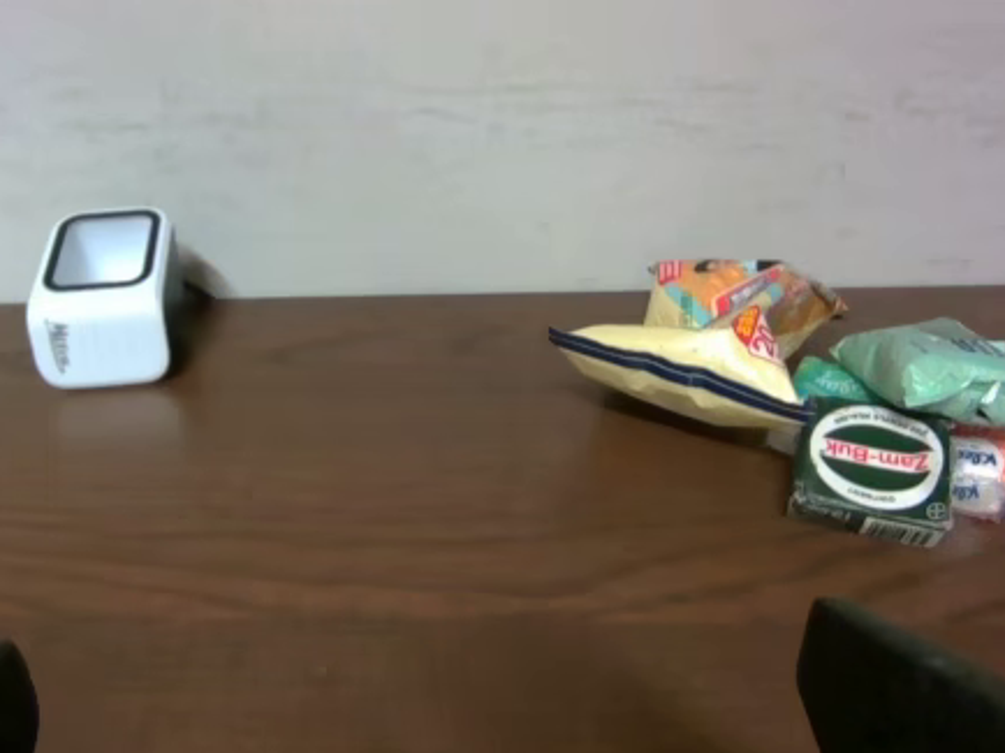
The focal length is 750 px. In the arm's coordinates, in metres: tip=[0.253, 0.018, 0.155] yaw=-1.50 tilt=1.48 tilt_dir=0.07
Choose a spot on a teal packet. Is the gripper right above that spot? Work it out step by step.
Teal packet: at (922, 369)
Where the gripper would land: below the image
Error right in the image ≈ 0.235 m
Error up in the image ≈ 0.236 m
Image right, in the arm's axes = (cos(yaw), sin(yaw)) = (cos(-1.50), sin(-1.50)) = (0.071, -0.997)
Image up, in the arm's axes = (-sin(yaw), cos(yaw)) = (0.997, 0.071)
Move = error right × image right + error up × image up = 0.235 × (0.071, -0.997) + 0.236 × (0.997, 0.071) = (0.252, -0.218) m
Target = tip + move = (0.253, 0.018) + (0.252, -0.218) = (0.505, -0.200) m
Length of the move = √(0.252² + (-0.218)²) = 0.333 m
Lined up (within 0.02 m)? 0.333 ≥ 0.02, so no
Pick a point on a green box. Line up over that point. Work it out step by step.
Green box: at (871, 464)
Where the gripper would land: below the image
Error right in the image ≈ 0.215 m
Error up in the image ≈ 0.221 m
Image right, in the arm's axes = (cos(yaw), sin(yaw)) = (cos(-1.50), sin(-1.50)) = (0.071, -0.997)
Image up, in the arm's axes = (-sin(yaw), cos(yaw)) = (0.997, 0.071)
Move = error right × image right + error up × image up = 0.215 × (0.071, -0.997) + 0.221 × (0.997, 0.071) = (0.236, -0.199) m
Target = tip + move = (0.253, 0.018) + (0.236, -0.199) = (0.489, -0.181) m
Length of the move = √(0.236² + (-0.199)²) = 0.309 m
Lined up before moving (within 0.02 m)? 0.309 ≥ 0.02, so no
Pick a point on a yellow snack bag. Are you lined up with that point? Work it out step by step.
Yellow snack bag: at (702, 346)
Where the gripper would land: below the image
Error right in the image ≈ 0.152 m
Error up in the image ≈ 0.280 m
Image right, in the arm's axes = (cos(yaw), sin(yaw)) = (cos(-1.50), sin(-1.50)) = (0.071, -0.997)
Image up, in the arm's axes = (-sin(yaw), cos(yaw)) = (0.997, 0.071)
Move = error right × image right + error up × image up = 0.152 × (0.071, -0.997) + 0.280 × (0.997, 0.071) = (0.290, -0.132) m
Target = tip + move = (0.253, 0.018) + (0.290, -0.132) = (0.543, -0.114) m
Length of the move = √(0.290² + (-0.132)²) = 0.319 m
Lined up (within 0.02 m)? 0.319 ≥ 0.02, so no
